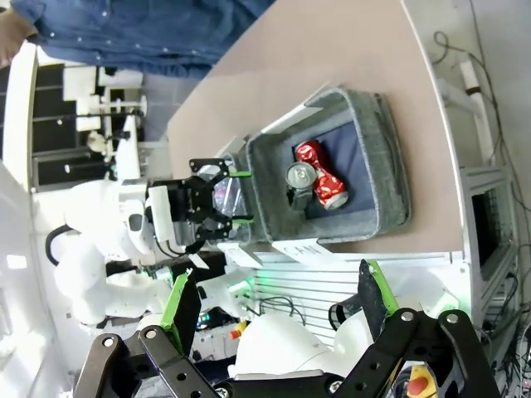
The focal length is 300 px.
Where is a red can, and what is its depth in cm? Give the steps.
Position in the image: (330, 190)
Opposite edges: (305, 142), (339, 207)
Size in the image = sqrt((339 - 305)**2 + (207 - 142)**2) = 73 px
Real size ~ 13.3 cm
Depth = focal length * real size / size in the image = 300 * 13.3 / 73 = 54.7 cm
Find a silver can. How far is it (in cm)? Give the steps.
Position in the image: (301, 174)
Opposite edges: (286, 175), (316, 175)
Size in the image = 316 - 286 = 30 px
Real size ~ 5.4 cm
Depth = focal length * real size / size in the image = 300 * 5.4 / 30 = 54.0 cm
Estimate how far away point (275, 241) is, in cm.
58.3
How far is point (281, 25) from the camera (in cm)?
62.7
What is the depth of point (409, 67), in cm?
37.4
